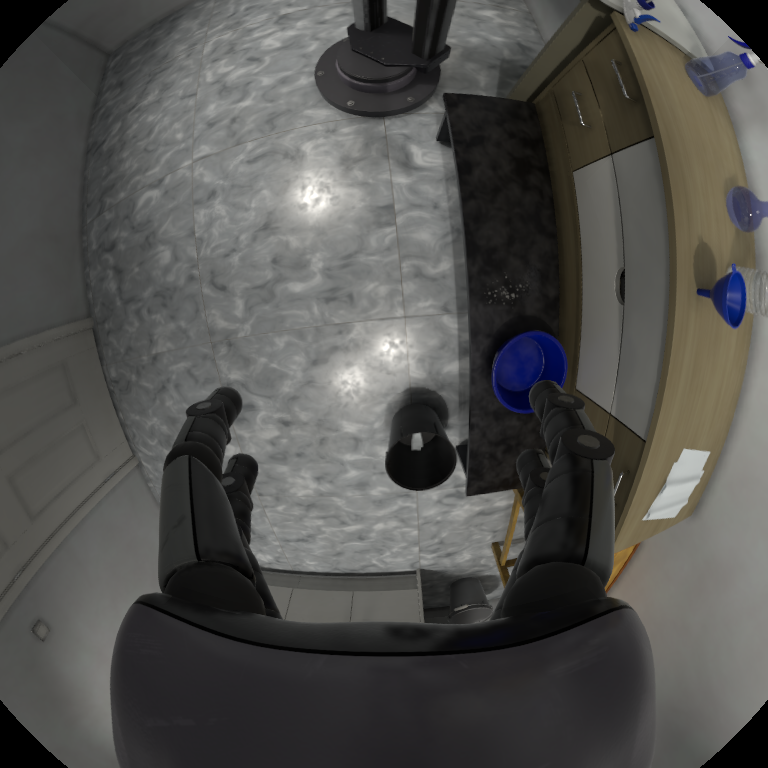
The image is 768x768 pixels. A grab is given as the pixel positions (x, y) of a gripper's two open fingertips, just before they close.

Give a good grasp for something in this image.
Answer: [[709, 309], [724, 270]]

